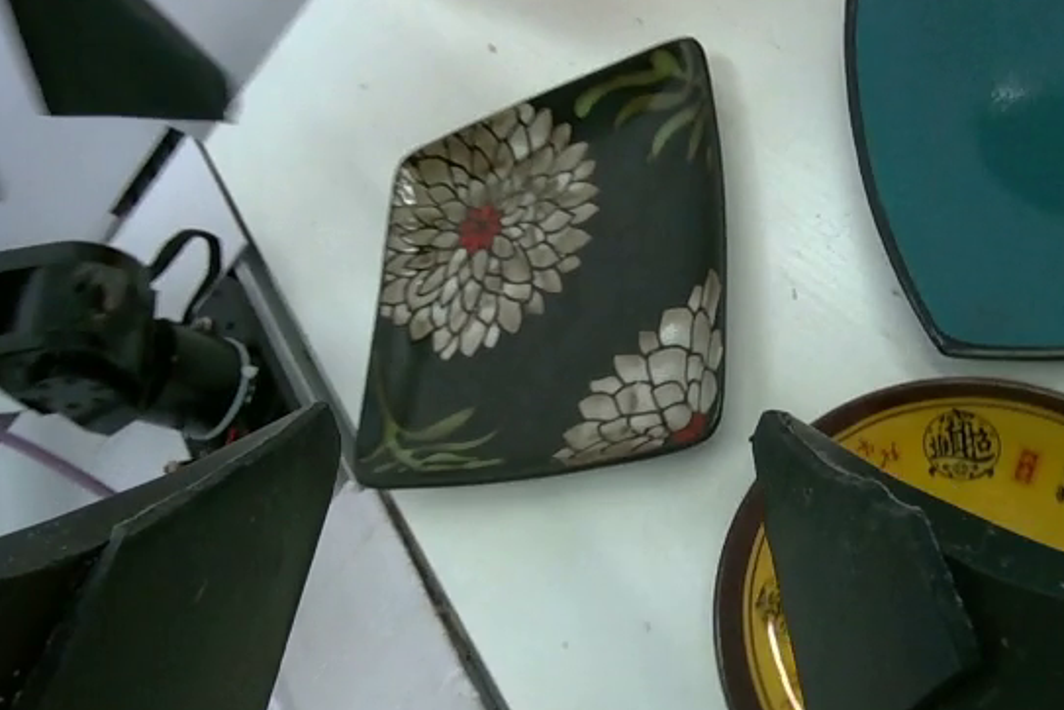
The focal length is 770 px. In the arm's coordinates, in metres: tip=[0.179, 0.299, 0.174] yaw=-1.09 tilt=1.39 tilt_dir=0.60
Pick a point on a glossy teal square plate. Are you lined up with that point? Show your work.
Glossy teal square plate: at (1027, 42)
Going straight down, the gripper lands at: (805, 560)
Offset right in the picture: about 0.108 m
Offset up in the picture: about 0.162 m
Picture right, in the arm's axes = (cos(yaw), sin(yaw)) = (cos(-1.09), sin(-1.09)) = (0.462, -0.887)
Picture up, in the arm's axes = (-sin(yaw), cos(yaw)) = (0.887, 0.462)
Move = offset right * picture right + offset up * picture up = 0.108 * (0.462, -0.887) + 0.162 * (0.887, 0.462) = (0.194, -0.021) m
New position = tip + move = (0.179, 0.299) + (0.194, -0.021) = (0.373, 0.278) m
Distance to move = sqrt(0.194^2 + (-0.021)^2) = 0.195 m
Lined up (within 0.02 m)? 0.195 >= 0.02, so no
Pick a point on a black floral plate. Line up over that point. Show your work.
Black floral plate: at (547, 342)
Going straight down, the gripper lands at: (805, 560)
Offset right in the picture: about -0.102 m
Offset up in the picture: about 0.106 m
Picture right, in the arm's axes = (cos(yaw), sin(yaw)) = (cos(-1.09), sin(-1.09)) = (0.462, -0.887)
Picture up, in the arm's axes = (-sin(yaw), cos(yaw)) = (0.887, 0.462)
Move = offset right * picture right + offset up * picture up = -0.102 * (0.462, -0.887) + 0.106 * (0.887, 0.462) = (0.047, 0.139) m
New position = tip + move = (0.179, 0.299) + (0.047, 0.139) = (0.226, 0.438) m
Distance to move = sqrt(0.047^2 + 0.139^2) = 0.147 m
Lined up to begin with (within 0.02 m)? 0.147 >= 0.02, so no
